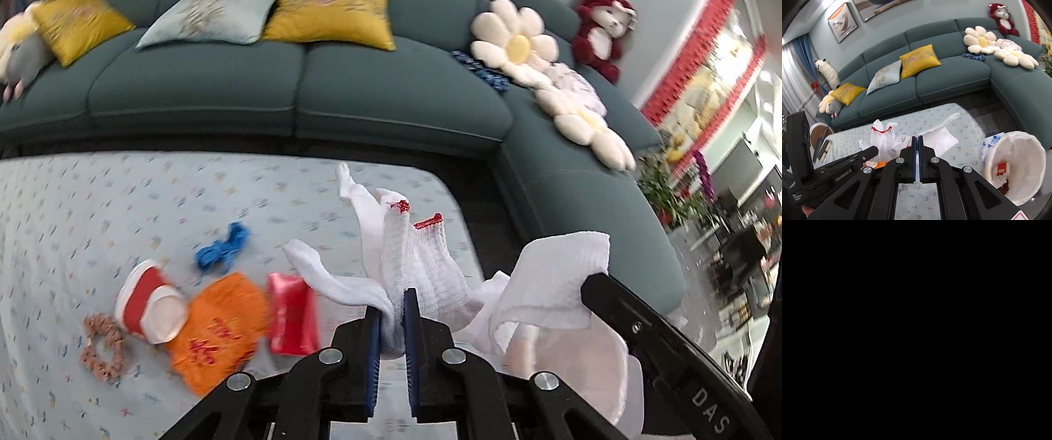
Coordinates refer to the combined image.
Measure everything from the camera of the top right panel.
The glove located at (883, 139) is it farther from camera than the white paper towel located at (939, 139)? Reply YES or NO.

YES

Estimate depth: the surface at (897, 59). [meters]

The depth is 1.220 meters.

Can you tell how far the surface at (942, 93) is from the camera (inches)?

Looks like 33.4 inches.

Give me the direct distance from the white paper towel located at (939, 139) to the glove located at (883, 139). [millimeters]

roughly 99 millimeters

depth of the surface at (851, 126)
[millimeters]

Looks like 1200 millimeters.

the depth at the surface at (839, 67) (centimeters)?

I'd say 141.3 centimeters.

